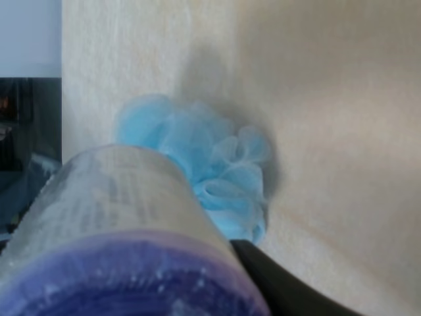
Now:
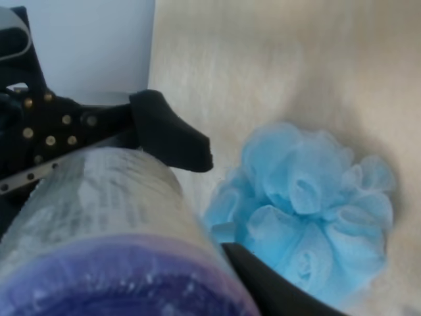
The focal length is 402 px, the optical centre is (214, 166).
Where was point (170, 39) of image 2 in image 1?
[78, 2]
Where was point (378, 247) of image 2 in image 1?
[246, 218]
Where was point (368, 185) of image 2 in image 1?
[239, 157]
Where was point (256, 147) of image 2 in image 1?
[122, 121]
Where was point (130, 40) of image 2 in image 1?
[35, 3]
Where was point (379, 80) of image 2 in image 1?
[257, 48]
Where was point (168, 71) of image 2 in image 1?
[77, 37]
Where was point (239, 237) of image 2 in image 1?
hidden
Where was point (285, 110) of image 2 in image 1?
[181, 80]
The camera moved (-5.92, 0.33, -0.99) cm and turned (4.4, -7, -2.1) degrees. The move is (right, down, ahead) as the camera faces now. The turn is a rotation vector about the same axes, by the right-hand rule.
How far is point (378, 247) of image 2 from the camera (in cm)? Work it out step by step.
In image 1: (246, 218)
Lens distortion: small
Without the rotation = (246, 218) rotated by (-4.4, 7, 2.1) degrees = (294, 253)
Shift in x = 294 - 378 = -84 px
Pixels from centre = 294 - 214 = 80 px
Depth = (focal length * move right - pixels from centre * move ahead) / shift = (402 * (-5.92) - 80 * (-0.99)) / (-84) = (-2379.84 - (-79.2)) / (-84) = -2300.64 / (-84) = 27.4 cm
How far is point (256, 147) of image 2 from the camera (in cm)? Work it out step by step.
In image 1: (122, 121)
Lens distortion: small
Without the rotation = (122, 121) rotated by (-4.4, 7, 2.1) degrees = (174, 150)
Shift in x = 174 - 256 = -82 px
Pixels from centre = 174 - 214 = -40 px
Depth = (focal length * move right - pixels from centre * move ahead) / shift = (402 * (-5.92) - (-40) * (-0.99)) / (-82) = (-2379.84 - 39.6) / (-82) = -2419.44 / (-82) = 29.5 cm
